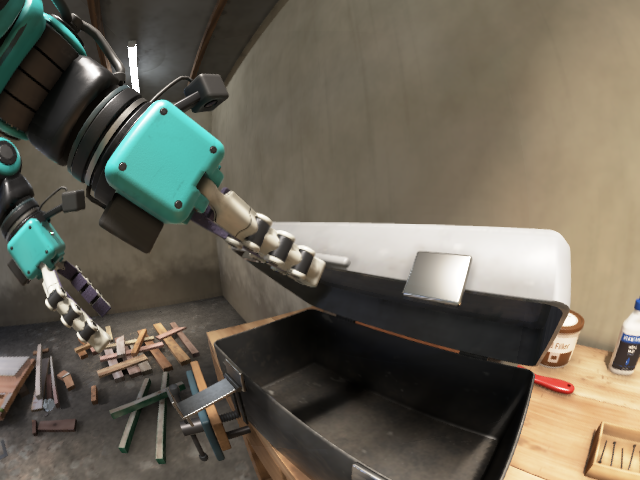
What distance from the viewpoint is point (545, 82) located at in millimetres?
384

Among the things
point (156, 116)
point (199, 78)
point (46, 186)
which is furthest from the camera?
point (46, 186)

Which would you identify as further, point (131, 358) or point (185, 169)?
point (131, 358)

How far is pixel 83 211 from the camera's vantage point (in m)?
2.360

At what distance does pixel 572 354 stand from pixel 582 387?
124mm

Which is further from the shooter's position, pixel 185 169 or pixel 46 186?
pixel 46 186

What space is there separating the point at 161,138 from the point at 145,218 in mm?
46

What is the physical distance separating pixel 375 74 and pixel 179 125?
943mm

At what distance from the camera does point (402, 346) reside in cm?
35.5

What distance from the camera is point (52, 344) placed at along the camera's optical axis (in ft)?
5.293

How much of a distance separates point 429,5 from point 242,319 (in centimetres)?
290.8

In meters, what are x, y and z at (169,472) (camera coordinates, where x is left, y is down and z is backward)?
(0.704, 1.087, -0.763)

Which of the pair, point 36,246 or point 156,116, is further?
point 36,246

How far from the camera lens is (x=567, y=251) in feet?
0.369

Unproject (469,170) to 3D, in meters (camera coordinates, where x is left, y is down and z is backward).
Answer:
(-0.398, -0.185, -0.618)

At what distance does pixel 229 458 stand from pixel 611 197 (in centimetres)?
166.8

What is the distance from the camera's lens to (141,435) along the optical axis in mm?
952

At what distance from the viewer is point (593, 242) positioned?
359 millimetres

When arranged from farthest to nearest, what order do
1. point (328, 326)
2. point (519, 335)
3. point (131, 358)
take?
point (131, 358)
point (328, 326)
point (519, 335)

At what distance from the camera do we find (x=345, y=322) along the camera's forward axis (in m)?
0.437

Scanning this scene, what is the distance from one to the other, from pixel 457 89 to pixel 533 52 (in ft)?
0.830

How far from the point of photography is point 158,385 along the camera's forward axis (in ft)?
4.728

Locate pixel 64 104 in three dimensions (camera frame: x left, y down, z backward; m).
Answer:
(0.130, -0.069, -0.078)
